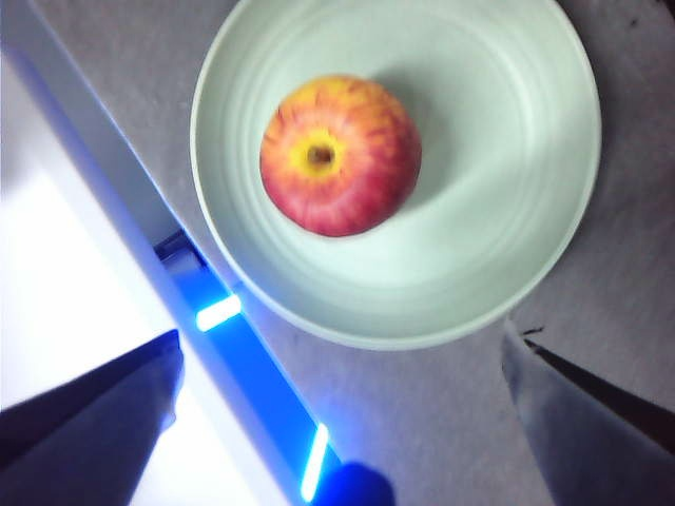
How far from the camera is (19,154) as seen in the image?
0.995 feet

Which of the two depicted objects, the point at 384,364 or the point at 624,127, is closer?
the point at 624,127

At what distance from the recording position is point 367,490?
11.70 inches

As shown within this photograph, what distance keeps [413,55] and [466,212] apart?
8.5cm

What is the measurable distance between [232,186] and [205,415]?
0.503ft

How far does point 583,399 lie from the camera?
88 mm

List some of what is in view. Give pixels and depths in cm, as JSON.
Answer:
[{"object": "green plate", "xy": [497, 254], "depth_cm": 24.9}, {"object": "apple", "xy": [341, 155], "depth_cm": 19.6}, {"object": "table", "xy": [621, 348], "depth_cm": 25.5}]

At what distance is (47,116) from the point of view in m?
0.298

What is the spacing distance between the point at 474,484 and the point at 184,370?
0.782 ft

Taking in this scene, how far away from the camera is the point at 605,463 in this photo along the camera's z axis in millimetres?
79

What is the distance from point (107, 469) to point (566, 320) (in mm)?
239

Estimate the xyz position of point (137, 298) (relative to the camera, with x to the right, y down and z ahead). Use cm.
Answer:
(-13.3, 3.0, 30.6)

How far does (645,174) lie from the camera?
238mm

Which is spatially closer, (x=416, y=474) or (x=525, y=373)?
(x=525, y=373)

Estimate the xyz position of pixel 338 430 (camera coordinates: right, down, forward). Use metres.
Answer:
(-0.005, 0.111, 0.294)

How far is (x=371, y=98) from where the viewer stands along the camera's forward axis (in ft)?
0.634

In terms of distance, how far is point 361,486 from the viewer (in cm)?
29.8

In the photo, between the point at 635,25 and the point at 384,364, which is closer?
the point at 635,25
